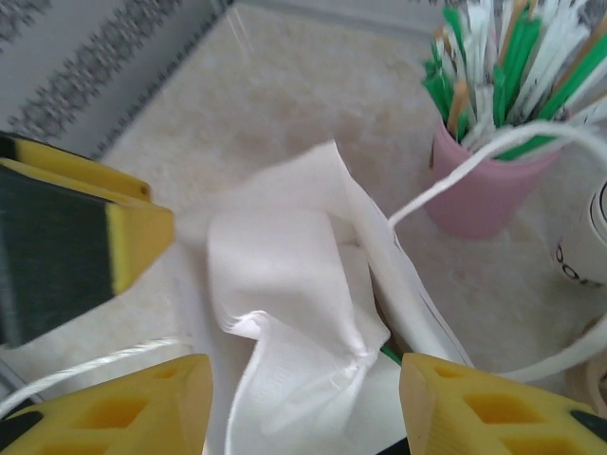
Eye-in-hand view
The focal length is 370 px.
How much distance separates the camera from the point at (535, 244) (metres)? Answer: It's roughly 0.424 metres from the lens.
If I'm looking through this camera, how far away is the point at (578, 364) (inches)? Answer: It's roughly 13.1 inches from the lens.
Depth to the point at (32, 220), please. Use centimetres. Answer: 11.5 centimetres or so.
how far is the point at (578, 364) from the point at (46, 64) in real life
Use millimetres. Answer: Best guess: 761 millimetres.
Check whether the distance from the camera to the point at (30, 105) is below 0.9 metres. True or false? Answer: true
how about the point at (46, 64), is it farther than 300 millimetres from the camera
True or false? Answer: true
